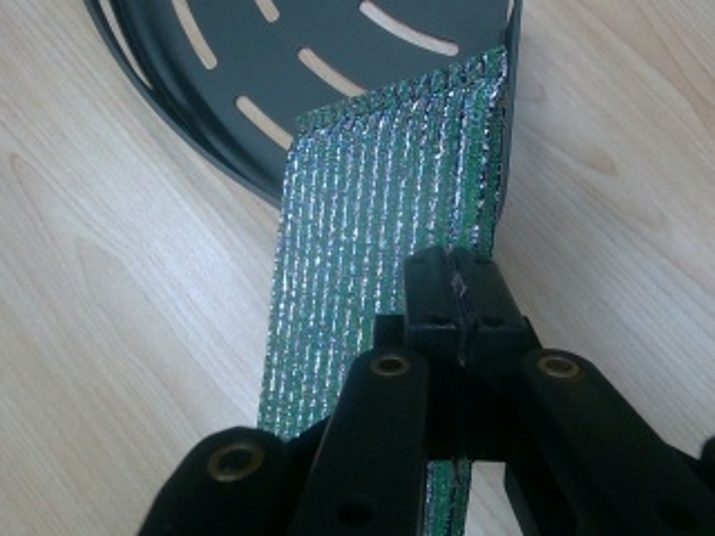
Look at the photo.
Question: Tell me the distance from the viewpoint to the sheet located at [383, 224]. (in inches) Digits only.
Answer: 5.9

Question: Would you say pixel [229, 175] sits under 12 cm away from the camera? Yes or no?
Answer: No.

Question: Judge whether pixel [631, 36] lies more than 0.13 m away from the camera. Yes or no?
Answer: Yes.

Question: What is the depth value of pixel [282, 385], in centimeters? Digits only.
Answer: 17.5

